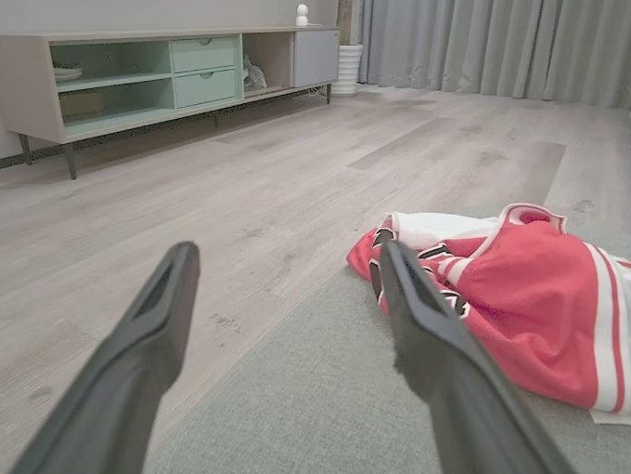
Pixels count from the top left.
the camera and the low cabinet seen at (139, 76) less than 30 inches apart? Nope.
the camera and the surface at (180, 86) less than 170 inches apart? Yep.
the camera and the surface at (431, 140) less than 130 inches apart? Yep.
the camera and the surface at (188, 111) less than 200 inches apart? Yep.
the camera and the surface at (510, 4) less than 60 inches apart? Nope.
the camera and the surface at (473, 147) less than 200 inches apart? Yep.
